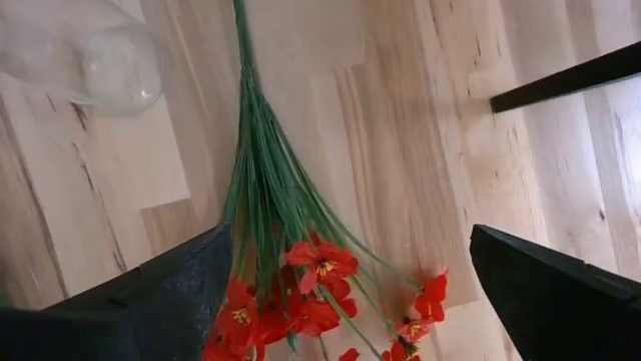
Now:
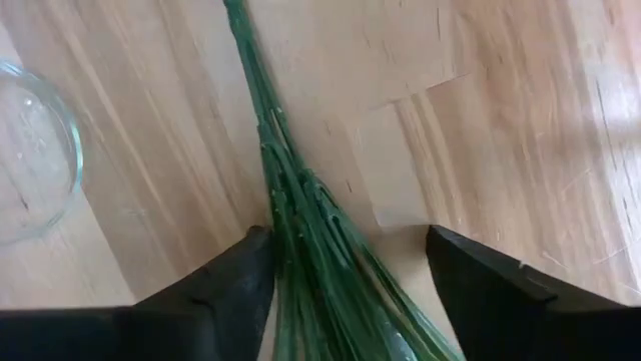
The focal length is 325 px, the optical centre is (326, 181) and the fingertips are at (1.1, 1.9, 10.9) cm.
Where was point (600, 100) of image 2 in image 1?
[435, 86]
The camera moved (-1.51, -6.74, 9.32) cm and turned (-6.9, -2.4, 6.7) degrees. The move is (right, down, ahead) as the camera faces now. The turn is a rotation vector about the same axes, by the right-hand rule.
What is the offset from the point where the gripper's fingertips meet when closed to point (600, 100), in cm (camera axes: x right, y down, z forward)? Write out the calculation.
In image 1: (435, 86)
Lens distortion: small
Without the rotation = (435, 86) rotated by (6.9, 2.4, -6.7) degrees = (441, 26)
Shift in x = 441 - 600 = -159 px
Pixels from centre = 441 - 326 = 115 px
Depth = (focal length × move right - pixels from centre × move ahead) / shift = (325 × (-1.51) - 115 × 9.32) / (-159) = (-490.75 - 1071.8) / (-159) = -1562.55 / (-159) = 9.8 cm
Right of the camera = (x - centre x) × depth / focal length = (600 - 326) × 9.8 / 325 = 8.3 cm
Down from the camera = (y - centre y) × depth / focal length = (100 - 181) × 9.8 / 325 = -2.4 cm
Offset = (right, down, depth) - fingertips = (8.3, -2.4, 9.8) - (1.1, 1.9, 10.9) = (7.2, -4.3, -1.1) cm
If I closed now, would that point be between the fingertips? no
